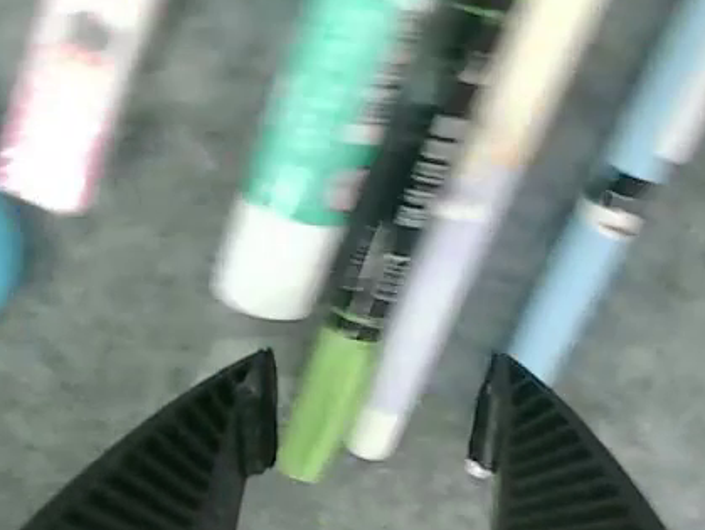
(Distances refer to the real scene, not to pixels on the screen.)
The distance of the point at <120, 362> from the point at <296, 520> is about 2.5 inches.
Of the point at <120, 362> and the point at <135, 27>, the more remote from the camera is the point at <120, 362>.
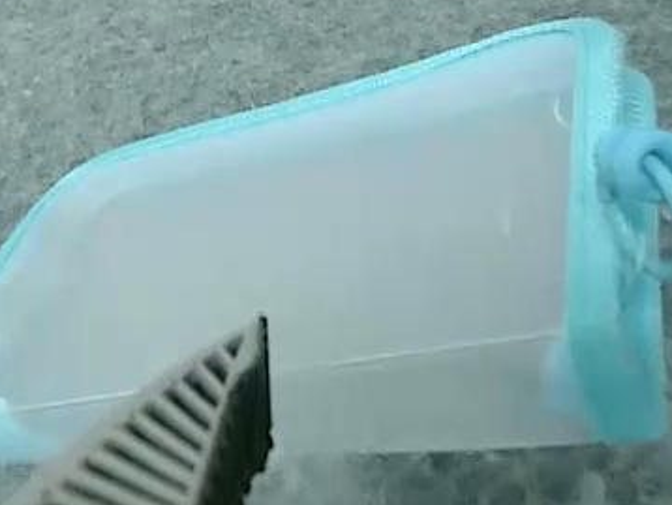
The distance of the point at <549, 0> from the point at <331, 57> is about 3.8 inches.
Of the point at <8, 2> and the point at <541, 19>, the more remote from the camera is the point at <8, 2>.
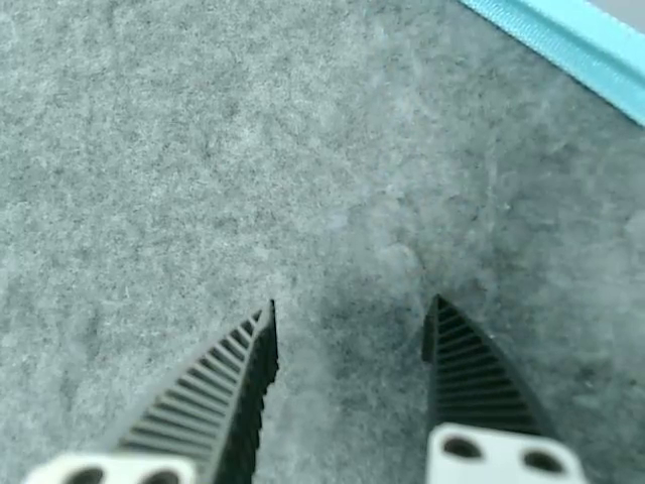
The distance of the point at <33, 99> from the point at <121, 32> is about 1.8 inches.
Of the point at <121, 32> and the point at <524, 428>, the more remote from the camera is the point at <121, 32>.
